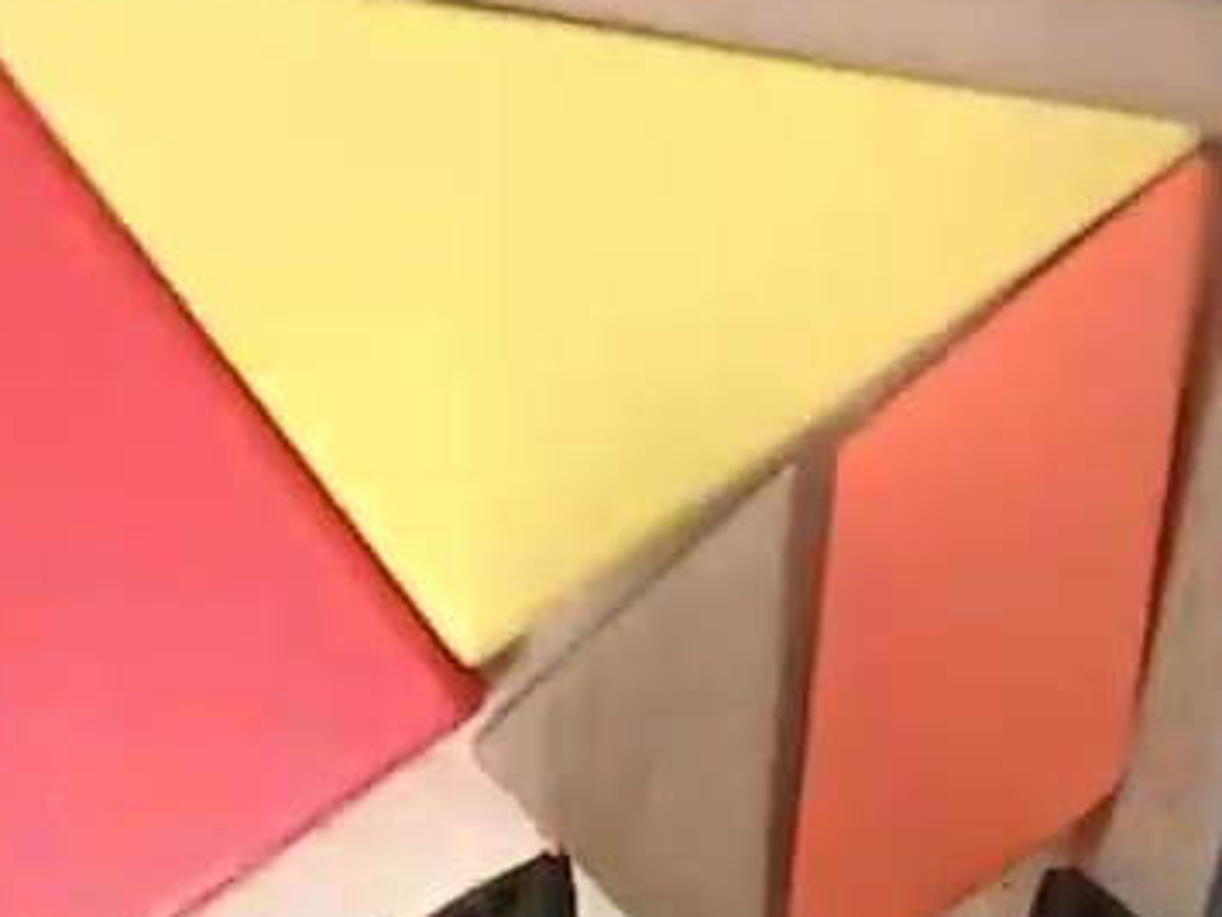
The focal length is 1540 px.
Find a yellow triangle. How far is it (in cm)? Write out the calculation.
Pixel: (530, 269)
Opposite edges: (452, 647), (556, 20)
Apparent size = √((556 − 452)² + (647 − 20)²) = 636 px
Real size ≈ 4.7 cm
Depth = focal length × real size / apparent size = 1540 × 4.7 / 636 = 11.4 cm
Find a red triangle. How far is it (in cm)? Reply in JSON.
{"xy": [142, 654], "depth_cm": 12.3}
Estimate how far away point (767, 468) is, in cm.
11.9
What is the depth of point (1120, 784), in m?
0.124
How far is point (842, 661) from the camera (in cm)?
12.2
